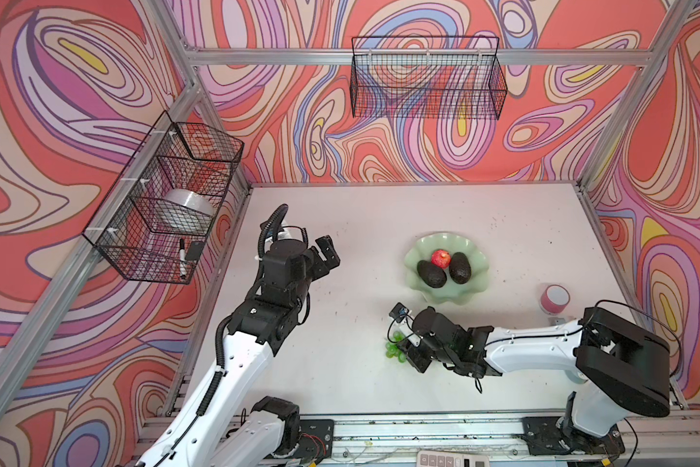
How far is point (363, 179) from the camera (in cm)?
126.1
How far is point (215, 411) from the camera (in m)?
0.435
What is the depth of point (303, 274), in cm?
60.6
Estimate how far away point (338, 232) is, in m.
1.104
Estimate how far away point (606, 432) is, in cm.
61.0
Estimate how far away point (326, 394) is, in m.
0.805
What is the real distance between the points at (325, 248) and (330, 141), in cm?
55.1
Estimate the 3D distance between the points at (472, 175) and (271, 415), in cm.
93.4
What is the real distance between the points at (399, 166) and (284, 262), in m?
0.754
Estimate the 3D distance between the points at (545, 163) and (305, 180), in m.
0.843
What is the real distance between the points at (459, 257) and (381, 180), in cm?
43.2
